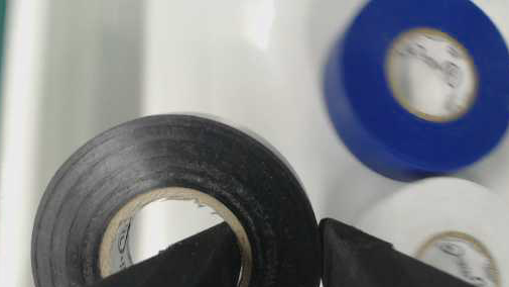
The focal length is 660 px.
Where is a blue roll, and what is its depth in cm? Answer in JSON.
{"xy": [406, 144], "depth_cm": 23.6}
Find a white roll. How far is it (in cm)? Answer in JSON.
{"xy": [449, 222], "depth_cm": 23.7}
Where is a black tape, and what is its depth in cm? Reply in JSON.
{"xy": [149, 154], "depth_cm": 14.0}
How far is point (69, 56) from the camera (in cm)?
23.2
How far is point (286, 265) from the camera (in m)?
0.146
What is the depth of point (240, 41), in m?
0.250
